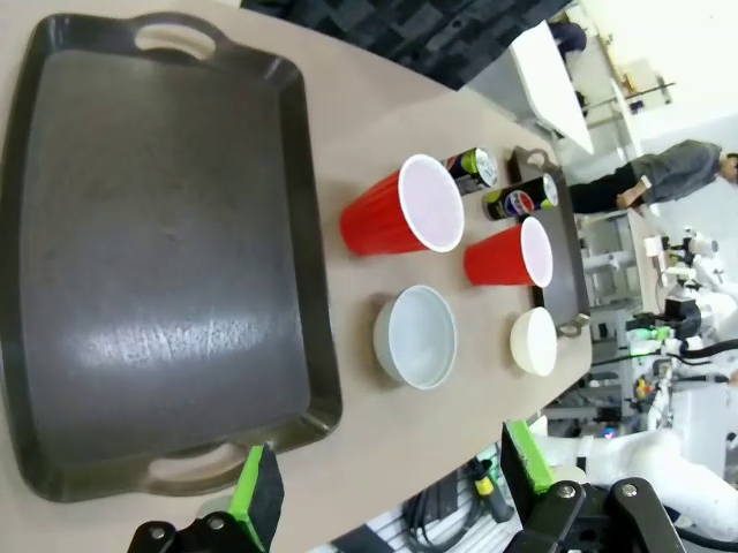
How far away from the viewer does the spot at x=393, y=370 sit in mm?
416
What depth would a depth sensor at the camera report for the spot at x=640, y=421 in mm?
2000
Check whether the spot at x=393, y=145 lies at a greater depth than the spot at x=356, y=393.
yep
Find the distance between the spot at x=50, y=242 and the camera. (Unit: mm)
244
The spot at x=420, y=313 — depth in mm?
483
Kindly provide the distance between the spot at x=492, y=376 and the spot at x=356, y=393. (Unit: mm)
283
